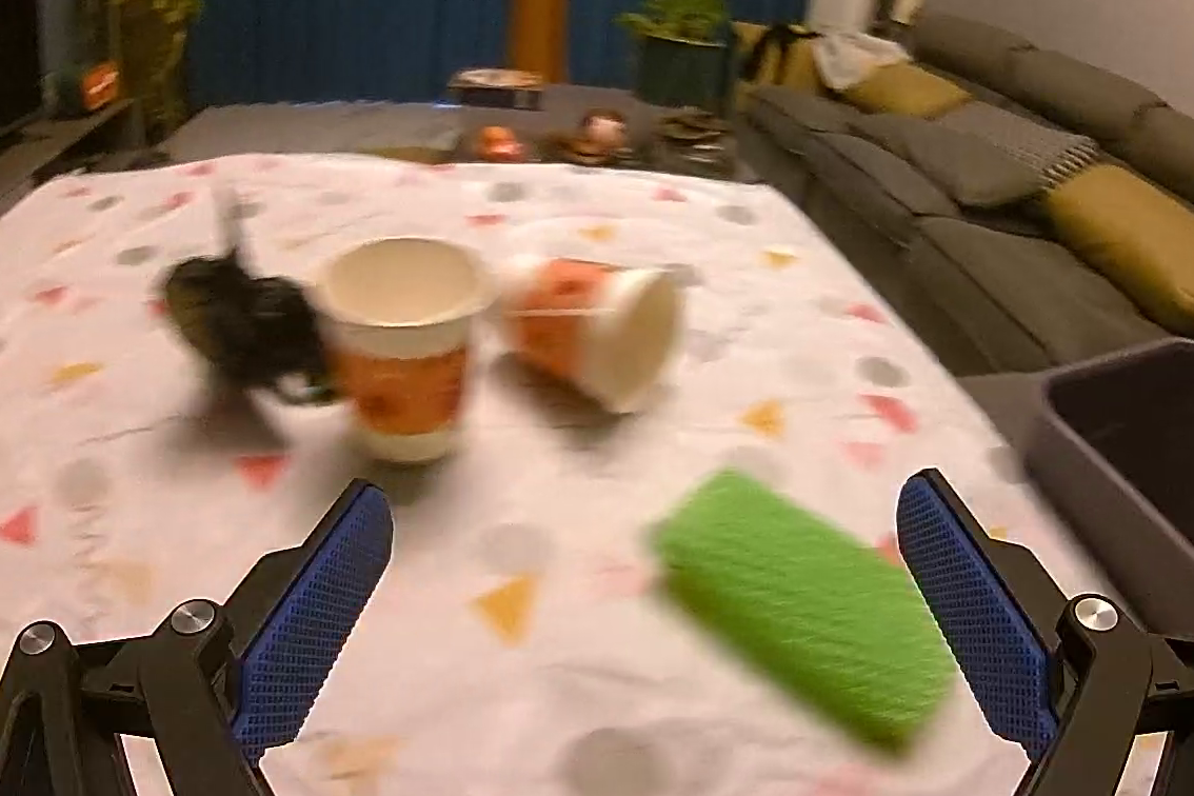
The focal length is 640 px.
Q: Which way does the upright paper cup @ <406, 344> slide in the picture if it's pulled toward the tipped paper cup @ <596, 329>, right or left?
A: Right
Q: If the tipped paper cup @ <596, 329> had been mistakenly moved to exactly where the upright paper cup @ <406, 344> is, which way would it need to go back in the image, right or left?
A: Right
